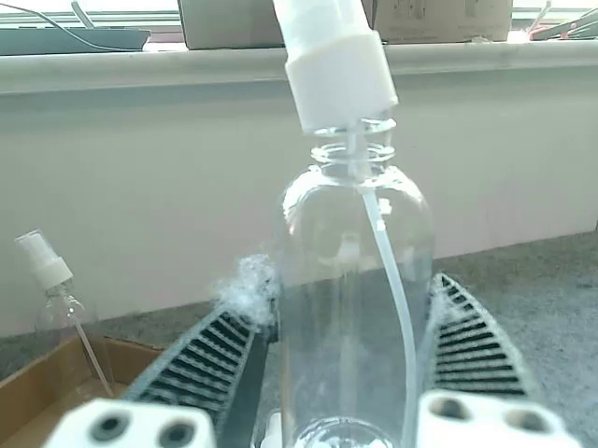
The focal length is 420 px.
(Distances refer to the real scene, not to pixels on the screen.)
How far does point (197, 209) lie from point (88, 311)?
0.16m

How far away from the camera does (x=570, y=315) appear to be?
0.41m

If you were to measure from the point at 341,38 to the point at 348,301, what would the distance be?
59 millimetres

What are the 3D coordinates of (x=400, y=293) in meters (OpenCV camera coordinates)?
(0.024, 0.017, 0.101)

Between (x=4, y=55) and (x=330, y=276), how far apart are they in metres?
0.40

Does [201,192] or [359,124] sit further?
[201,192]

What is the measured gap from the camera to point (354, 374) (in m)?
0.11

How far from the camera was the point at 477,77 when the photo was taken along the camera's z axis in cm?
50.0

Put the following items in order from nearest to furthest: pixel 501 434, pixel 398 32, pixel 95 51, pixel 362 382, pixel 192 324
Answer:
1. pixel 501 434
2. pixel 362 382
3. pixel 95 51
4. pixel 192 324
5. pixel 398 32

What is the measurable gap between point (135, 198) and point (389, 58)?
301 mm

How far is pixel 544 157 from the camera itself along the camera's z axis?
1.849ft

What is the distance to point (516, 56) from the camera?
0.48 metres

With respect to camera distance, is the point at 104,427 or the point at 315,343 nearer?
the point at 104,427

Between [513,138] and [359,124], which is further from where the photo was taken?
[513,138]

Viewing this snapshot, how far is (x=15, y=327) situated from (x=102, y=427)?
451 mm

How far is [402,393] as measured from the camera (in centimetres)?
10.6

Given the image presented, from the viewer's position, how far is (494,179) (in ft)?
1.81

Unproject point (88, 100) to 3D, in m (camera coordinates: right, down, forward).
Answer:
(-0.197, -0.115, 0.396)

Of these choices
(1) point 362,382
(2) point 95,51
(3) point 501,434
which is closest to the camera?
(3) point 501,434

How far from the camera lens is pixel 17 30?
35.6cm

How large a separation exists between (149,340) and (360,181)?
0.38m

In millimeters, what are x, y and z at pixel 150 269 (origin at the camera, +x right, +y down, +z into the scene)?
(-160, 50, 458)

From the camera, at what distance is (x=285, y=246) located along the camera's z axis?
10.8 cm
